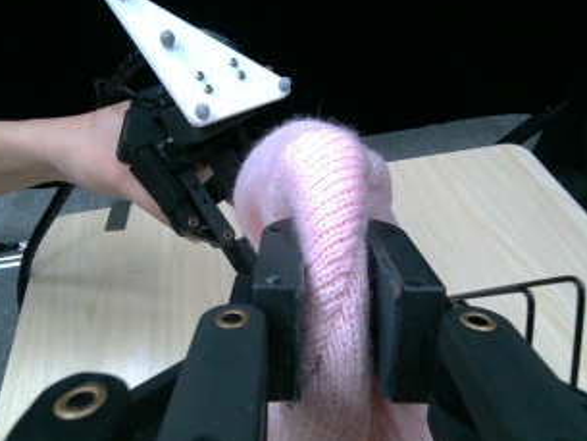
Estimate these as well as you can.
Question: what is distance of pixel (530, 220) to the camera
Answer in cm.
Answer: 46.6 centimetres

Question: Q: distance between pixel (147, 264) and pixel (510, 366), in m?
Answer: 0.418 metres

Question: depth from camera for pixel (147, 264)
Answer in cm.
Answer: 43.4 centimetres

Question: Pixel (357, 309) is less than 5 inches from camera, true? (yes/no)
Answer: yes

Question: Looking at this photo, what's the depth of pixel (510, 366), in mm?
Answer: 60 millimetres

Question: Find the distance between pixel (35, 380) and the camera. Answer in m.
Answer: 0.354 metres

